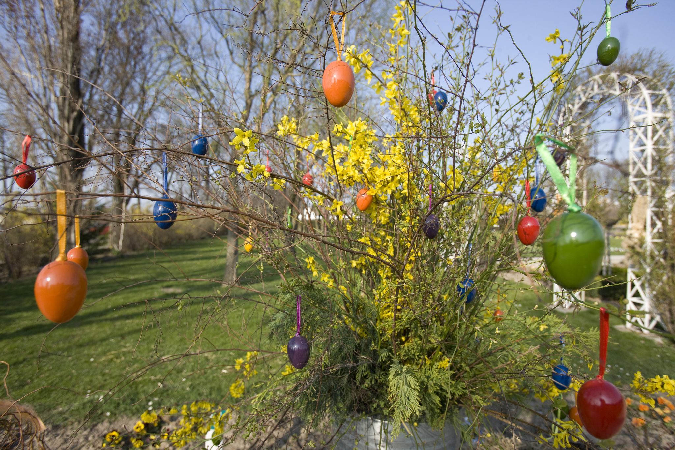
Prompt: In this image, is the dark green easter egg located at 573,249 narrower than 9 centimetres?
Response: Yes

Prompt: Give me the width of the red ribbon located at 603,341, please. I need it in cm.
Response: 0.6

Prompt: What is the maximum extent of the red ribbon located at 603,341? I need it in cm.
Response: 6.2

